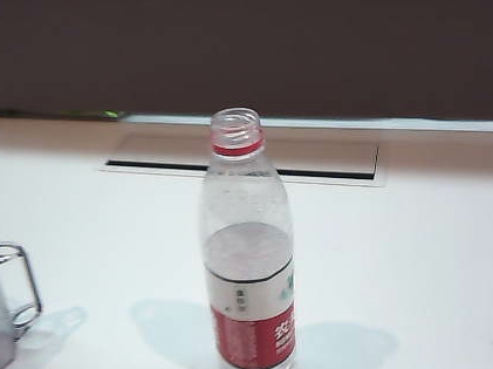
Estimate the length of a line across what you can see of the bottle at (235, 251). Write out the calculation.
Actual size ≈ 5.8 cm
Edges: (203, 253), (292, 250)
Size in the image = √((292 − 203)² + (253 − 250)²) = 89 px
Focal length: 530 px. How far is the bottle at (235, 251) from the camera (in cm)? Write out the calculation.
Depth = focal length × actual size ÷ size in the image = 530 × 5.8 ÷ 89 = 34.5 cm
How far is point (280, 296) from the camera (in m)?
0.361
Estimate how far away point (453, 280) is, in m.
0.502
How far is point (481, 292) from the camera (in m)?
0.487
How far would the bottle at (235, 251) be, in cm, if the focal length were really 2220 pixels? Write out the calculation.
Depth = focal length × actual size ÷ size in the image = 2220 × 5.8 ÷ 89 = 144.7 cm
